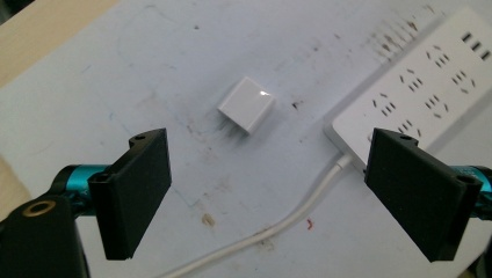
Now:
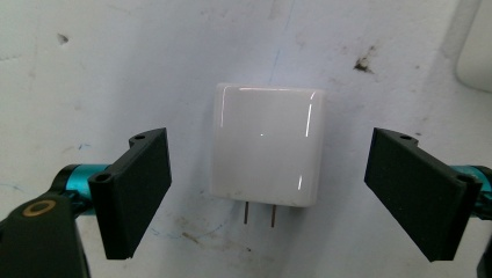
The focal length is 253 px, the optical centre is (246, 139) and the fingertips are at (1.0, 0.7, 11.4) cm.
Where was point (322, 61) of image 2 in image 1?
[282, 95]
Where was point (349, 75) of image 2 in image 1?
[289, 106]
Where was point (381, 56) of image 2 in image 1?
[303, 106]
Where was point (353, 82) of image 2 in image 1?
[288, 109]
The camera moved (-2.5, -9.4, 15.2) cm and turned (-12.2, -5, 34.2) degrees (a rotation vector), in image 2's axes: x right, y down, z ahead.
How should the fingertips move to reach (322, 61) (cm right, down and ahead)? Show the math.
Match in image 1: (282, 95)
Lens distortion: small
With the camera's turn undone = (282, 95) rotated by (12.2, 5, -34.2) degrees = (257, 18)
Disparity in x = 257 − 322 = -65 px
Pixels from centre = 257 − 246 = 11 px
Depth = (focal length × move right − pixels from centre × move ahead) / disparity = (253 × (-2.5) − 11 × 15.2) / (-65) = (-632.5 − 167.2) / (-65) = -799.7 / (-65) = 12.3 cm
Right of the camera = (x − centre x) × depth / focal length = (322 − 246) × 12.3 / 253 = 3.7 cm
Down from the camera = (y − centre y) × depth / focal length = (61 − 139) × 12.3 / 253 = -3.8 cm
Offset = (right, down, depth) − fingertips = (3.7, -3.8, 12.3) − (1.0, 0.7, 11.4) = (2.7, -4.5, 0.9) cm
Between the fingers? no
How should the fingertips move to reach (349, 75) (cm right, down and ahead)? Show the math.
Match in image 1: (289, 106)
Lens distortion: small
With the camera's turn undone = (289, 106) rotated by (12.2, 5, -34.2) degrees = (270, 24)
Disparity in x = 270 − 349 = -79 px
Pixels from centre = 270 − 246 = 24 px
Depth = (focal length × move right − pixels from centre × move ahead) / disparity = (253 × (-2.5) − 24 × 15.2) / (-79) = (-632.5 − 364.8) / (-79) = -997.3 / (-79) = 12.6 cm
Right of the camera = (x − centre x) × depth / focal length = (349 − 246) × 12.6 / 253 = 5.1 cm
Down from the camera = (y − centre y) × depth / focal length = (75 − 139) × 12.6 / 253 = -3.2 cm
Offset = (right, down, depth) − fingertips = (5.1, -3.2, 12.6) − (1.0, 0.7, 11.4) = (4.1, -3.9, 1.2) cm
Between the fingers? no
